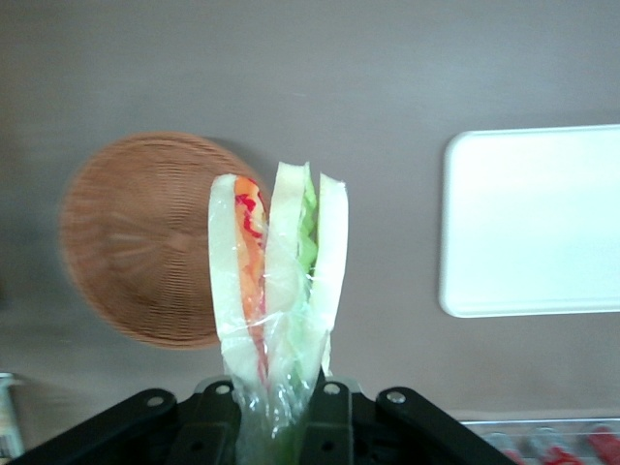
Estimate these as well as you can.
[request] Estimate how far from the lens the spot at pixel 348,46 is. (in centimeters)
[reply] 47.3 cm
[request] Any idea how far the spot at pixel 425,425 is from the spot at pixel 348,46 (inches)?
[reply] 18.7 in
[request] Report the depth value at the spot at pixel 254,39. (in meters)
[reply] 0.473 m
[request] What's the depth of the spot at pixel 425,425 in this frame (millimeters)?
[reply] 97 mm
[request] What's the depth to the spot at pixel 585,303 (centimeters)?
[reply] 54.4 cm
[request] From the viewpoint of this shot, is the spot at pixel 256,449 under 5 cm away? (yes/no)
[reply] no
